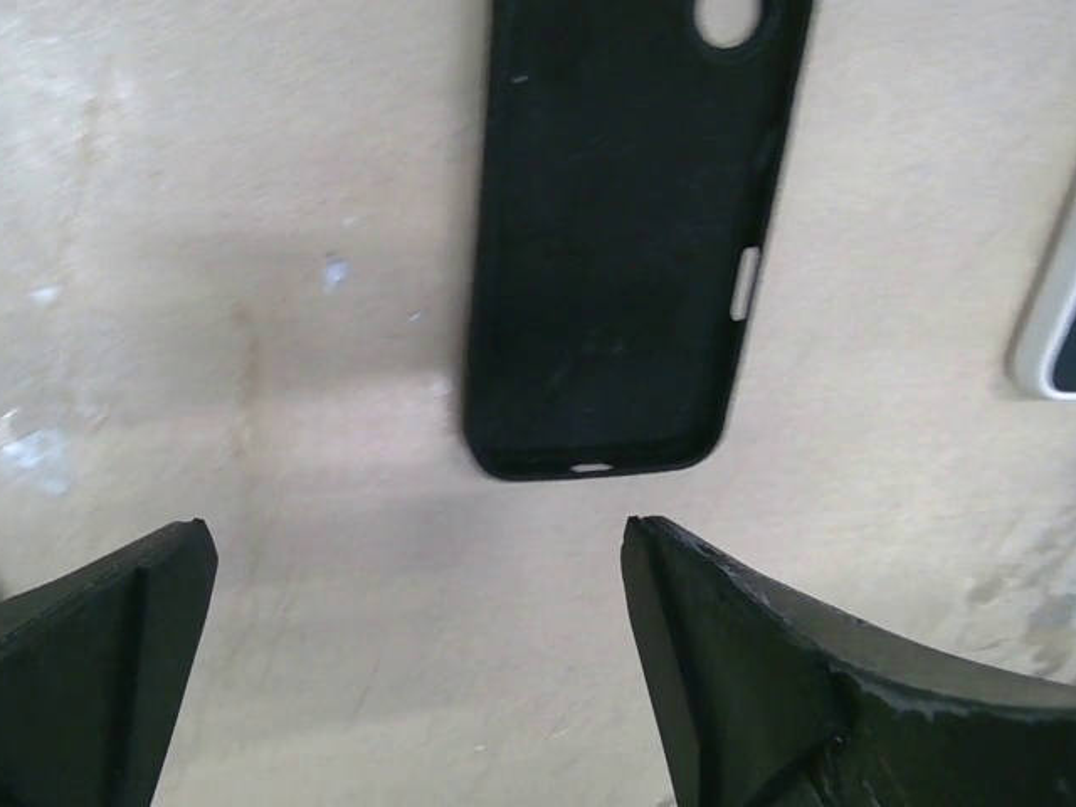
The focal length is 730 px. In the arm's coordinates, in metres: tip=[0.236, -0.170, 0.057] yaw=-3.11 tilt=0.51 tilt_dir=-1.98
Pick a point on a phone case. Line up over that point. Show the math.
Phone case: at (626, 234)
Spot straight below the gripper: (385, 440)
Offset right in the image ≈ 0.062 m
Offset up in the image ≈ 0.052 m
Image right, in the arm's axes = (cos(yaw), sin(yaw)) = (cos(-3.11), sin(-3.11)) = (-1.000, -0.032)
Image up, in the arm's axes = (-sin(yaw), cos(yaw)) = (0.032, -1.000)
Move = offset right · image right + offset up · image up = 0.062 · (-1.000, -0.032) + 0.052 · (0.032, -1.000) = (-0.060, -0.054) m
New position = tip + move = (0.236, -0.170) + (-0.060, -0.054) = (0.176, -0.224) m
Distance to move = √((-0.060)² + (-0.054)²) = 0.081 m
Lined up already (within 0.02 m)? 0.081 ≥ 0.02, so no
